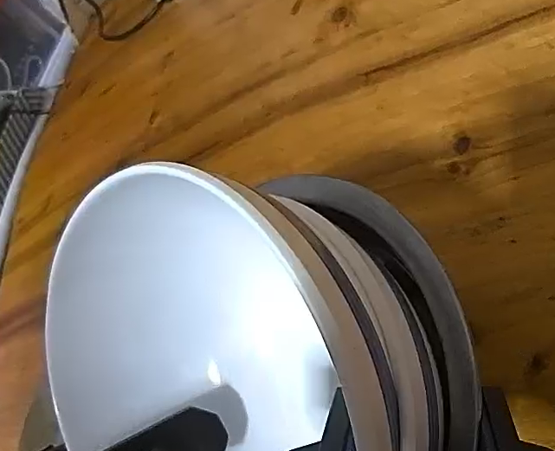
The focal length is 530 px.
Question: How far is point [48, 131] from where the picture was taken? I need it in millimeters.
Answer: 604

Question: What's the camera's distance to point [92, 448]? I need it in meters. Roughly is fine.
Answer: 0.15

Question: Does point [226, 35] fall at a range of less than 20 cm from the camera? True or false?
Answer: false

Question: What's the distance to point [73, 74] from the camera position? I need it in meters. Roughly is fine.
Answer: 0.64

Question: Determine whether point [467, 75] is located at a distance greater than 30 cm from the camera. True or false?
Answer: false

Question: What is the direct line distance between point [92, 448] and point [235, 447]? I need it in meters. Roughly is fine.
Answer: 0.05

